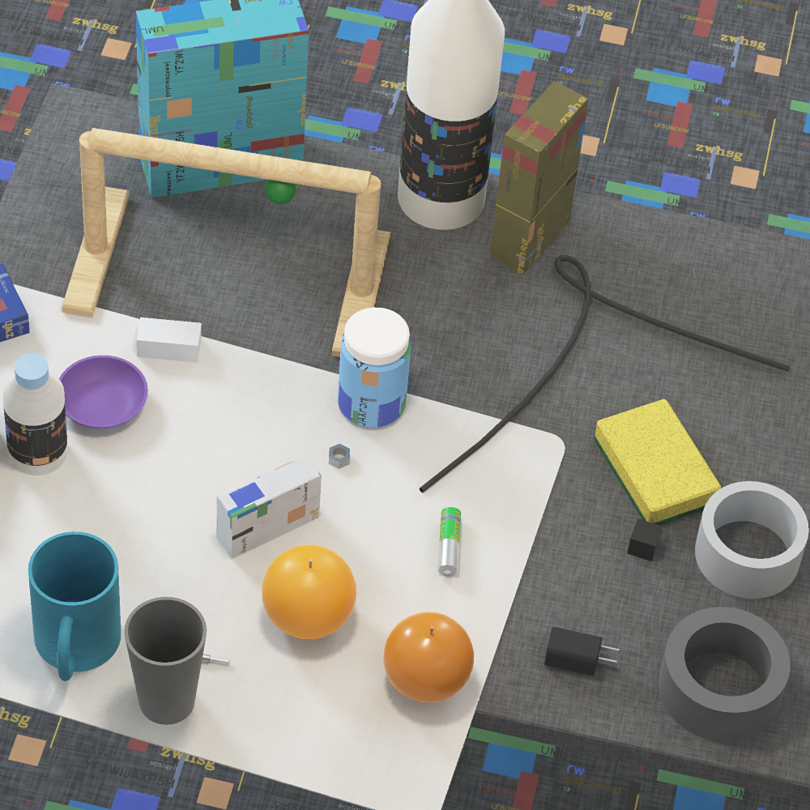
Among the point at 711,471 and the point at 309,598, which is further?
the point at 711,471

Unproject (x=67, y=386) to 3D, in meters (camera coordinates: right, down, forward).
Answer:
(-0.315, -0.017, 2.629)

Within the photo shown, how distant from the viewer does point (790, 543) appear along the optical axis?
2562 millimetres

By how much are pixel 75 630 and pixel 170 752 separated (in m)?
0.725

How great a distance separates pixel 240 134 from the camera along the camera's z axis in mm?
2759

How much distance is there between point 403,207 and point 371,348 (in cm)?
29.0

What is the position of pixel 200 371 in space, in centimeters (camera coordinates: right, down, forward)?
(-19.4, -3.2, 266.4)

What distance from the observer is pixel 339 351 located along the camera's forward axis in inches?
105.33

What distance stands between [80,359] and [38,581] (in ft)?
0.999

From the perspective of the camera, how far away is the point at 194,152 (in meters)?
2.603

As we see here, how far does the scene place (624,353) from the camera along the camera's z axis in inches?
106.67

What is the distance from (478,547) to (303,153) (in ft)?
1.590

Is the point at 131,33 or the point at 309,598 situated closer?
the point at 309,598

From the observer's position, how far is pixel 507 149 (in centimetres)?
265.0

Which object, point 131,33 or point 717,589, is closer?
point 717,589

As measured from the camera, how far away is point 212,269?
2746 millimetres

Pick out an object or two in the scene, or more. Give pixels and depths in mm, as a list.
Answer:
- battery [449, 541]: 2536 mm
- bowl [103, 391]: 2637 mm

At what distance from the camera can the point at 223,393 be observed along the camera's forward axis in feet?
8.692
